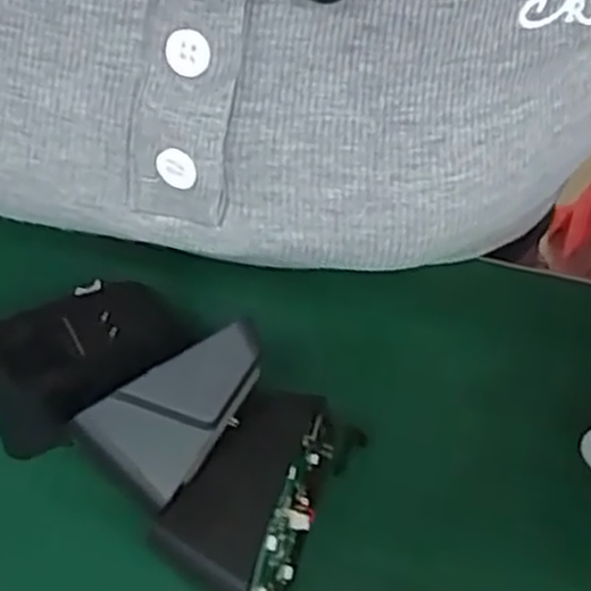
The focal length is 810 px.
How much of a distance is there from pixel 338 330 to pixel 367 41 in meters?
0.169

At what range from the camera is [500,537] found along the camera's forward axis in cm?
29.7

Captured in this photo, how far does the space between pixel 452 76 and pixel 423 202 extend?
0.035 meters

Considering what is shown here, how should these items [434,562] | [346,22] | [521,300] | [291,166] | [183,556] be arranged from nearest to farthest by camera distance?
[346,22] < [291,166] < [183,556] < [434,562] < [521,300]

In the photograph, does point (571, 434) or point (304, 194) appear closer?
point (304, 194)

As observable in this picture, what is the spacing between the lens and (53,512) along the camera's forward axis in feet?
1.037

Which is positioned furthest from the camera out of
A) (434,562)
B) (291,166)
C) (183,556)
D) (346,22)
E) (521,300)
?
(521,300)

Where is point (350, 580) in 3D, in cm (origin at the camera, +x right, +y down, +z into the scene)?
(1.9, 9.8, 30.0)

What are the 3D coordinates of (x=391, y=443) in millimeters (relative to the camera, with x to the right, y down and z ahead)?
(37, 55, 319)

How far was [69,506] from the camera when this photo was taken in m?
0.317

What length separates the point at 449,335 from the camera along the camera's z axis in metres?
0.336

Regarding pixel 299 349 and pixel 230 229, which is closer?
pixel 230 229

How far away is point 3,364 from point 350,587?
142 millimetres

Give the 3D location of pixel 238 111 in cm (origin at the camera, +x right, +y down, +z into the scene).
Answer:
(-1.5, -4.7, 20.1)

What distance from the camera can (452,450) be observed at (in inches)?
12.41

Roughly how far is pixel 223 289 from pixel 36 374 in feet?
0.299

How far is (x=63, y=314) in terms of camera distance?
28.5 cm

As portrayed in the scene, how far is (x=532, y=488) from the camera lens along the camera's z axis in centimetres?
30.2

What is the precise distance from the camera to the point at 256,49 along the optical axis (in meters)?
0.194

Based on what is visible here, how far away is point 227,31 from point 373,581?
20.2cm

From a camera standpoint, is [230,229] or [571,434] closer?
[230,229]

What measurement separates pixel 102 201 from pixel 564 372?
190 mm

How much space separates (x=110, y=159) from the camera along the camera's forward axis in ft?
0.692
